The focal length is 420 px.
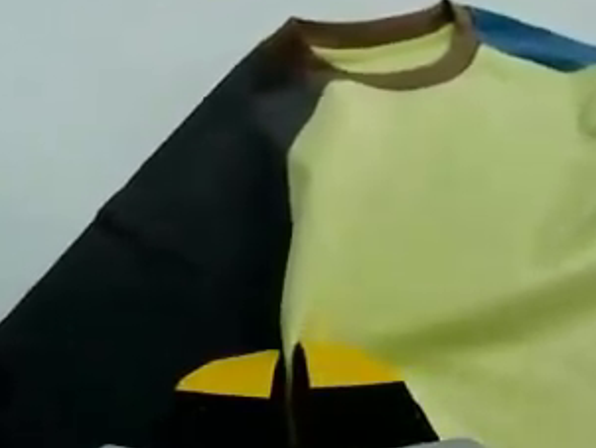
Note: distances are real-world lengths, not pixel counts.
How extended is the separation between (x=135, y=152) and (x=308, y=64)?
0.110 m

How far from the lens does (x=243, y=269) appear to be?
0.484 feet

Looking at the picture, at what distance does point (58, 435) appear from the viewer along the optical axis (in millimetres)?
109

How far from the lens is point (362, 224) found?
0.511 feet

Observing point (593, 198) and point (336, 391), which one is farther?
point (593, 198)

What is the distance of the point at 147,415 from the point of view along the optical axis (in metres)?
0.117

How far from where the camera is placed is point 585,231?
0.149 metres

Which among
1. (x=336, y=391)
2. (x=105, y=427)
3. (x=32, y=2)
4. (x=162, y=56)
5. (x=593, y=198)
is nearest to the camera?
(x=336, y=391)

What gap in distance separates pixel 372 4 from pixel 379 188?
20.8 centimetres

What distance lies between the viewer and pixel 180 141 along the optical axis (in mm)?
193

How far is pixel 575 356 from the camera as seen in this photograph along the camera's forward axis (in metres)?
0.120

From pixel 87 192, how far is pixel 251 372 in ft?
0.452

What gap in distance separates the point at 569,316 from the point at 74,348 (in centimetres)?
17.8

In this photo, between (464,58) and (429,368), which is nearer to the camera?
(429,368)

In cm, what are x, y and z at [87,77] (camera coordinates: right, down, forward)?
(-14.7, -9.8, 25.3)

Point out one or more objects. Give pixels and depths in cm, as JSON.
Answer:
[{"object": "brown collar", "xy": [385, 46], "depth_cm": 23.9}, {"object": "white table", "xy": [89, 42], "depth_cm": 28.9}]

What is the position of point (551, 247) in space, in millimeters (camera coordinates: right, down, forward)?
(101, 13, 145)

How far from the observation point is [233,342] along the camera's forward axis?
0.434ft
